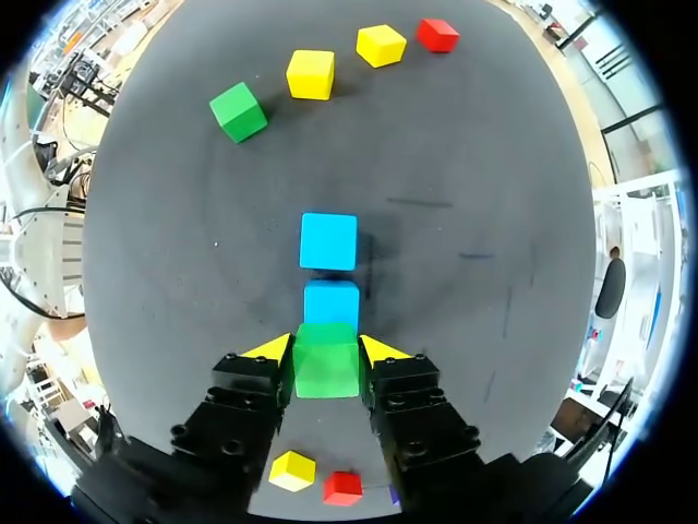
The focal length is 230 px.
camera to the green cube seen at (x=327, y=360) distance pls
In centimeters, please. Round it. Roughly 9 cm from the viewpoint.
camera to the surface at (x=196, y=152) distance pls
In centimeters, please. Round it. Roughly 15 cm from the viewpoint.
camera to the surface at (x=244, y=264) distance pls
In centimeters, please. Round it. Roughly 15 cm from the viewpoint.
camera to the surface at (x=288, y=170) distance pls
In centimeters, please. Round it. Roughly 15 cm from the viewpoint.
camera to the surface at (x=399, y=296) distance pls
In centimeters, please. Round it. Roughly 15 cm from the viewpoint.
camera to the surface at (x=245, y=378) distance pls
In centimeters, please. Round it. Roughly 6 cm from the viewpoint.
